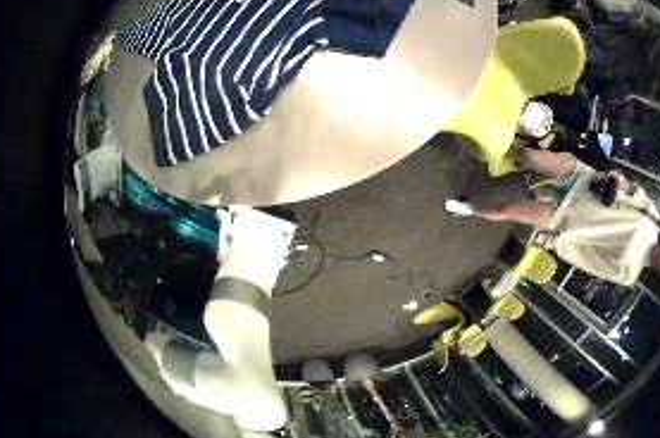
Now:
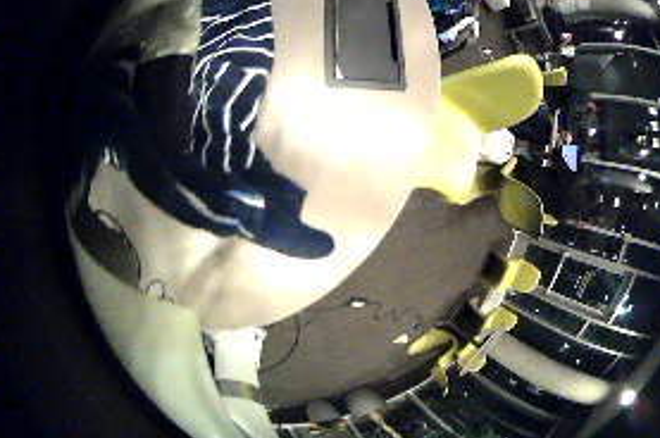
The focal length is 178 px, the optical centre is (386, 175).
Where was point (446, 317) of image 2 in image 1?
[457, 293]
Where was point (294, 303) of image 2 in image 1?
[350, 172]
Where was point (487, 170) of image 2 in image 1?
[524, 144]
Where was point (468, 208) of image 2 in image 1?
[498, 182]
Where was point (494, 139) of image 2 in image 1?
[534, 111]
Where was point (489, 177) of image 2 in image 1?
[525, 153]
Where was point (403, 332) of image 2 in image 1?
[414, 298]
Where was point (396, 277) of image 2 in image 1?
[419, 237]
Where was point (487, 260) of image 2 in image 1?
[507, 242]
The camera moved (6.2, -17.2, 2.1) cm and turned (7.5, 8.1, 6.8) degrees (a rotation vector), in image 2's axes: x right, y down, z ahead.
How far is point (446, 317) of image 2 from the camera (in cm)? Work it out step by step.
Match in image 1: (457, 293)
Lens distortion: too large to triangulate
Depth by eye ~ 203.0 cm
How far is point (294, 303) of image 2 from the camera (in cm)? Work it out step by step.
Match in image 1: (350, 172)
Lens distortion: too large to triangulate
Depth by eye ~ 23.3 cm
